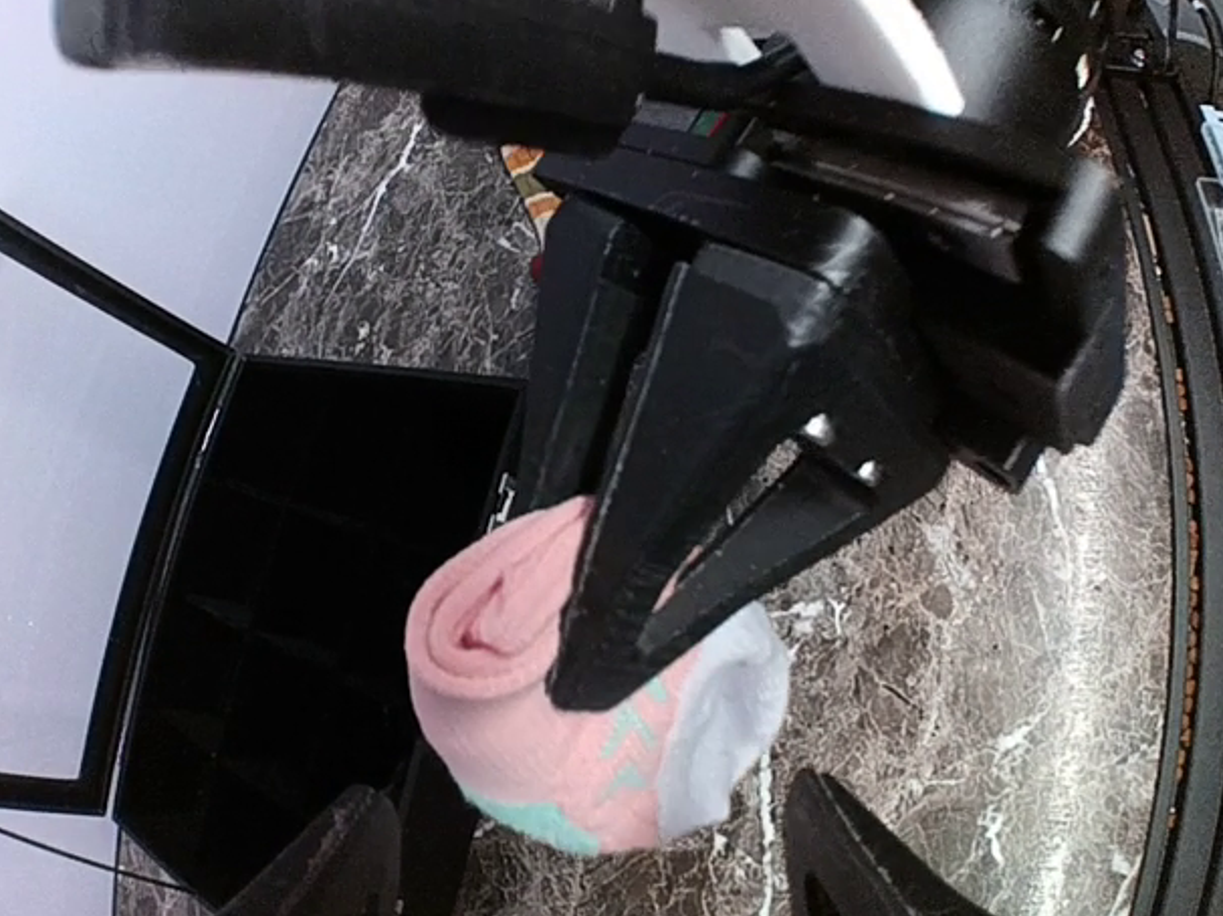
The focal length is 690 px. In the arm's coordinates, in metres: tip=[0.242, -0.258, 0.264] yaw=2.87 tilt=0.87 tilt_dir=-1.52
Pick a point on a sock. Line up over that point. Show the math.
Sock: pixel (636, 775)
Going straight down, the gripper lands at: (664, 790)
Offset right in the image ≈ -0.004 m
Offset up in the image ≈ 0.004 m
Image right, in the arm's axes = (cos(yaw), sin(yaw)) = (cos(2.87), sin(2.87)) = (-0.963, 0.268)
Image up, in the arm's axes = (-sin(yaw), cos(yaw)) = (-0.268, -0.963)
Move = offset right × image right + offset up × image up = -0.004 × (-0.963, 0.268) + 0.004 × (-0.268, -0.963) = (0.003, -0.005) m
Target = tip + move = (0.242, -0.258) + (0.003, -0.005) = (0.245, -0.263) m
Length of the move = √(0.003² + (-0.005)²) = 0.006 m
Lined up to begin with (within 0.02 m)? 0.006 < 0.02, so yes
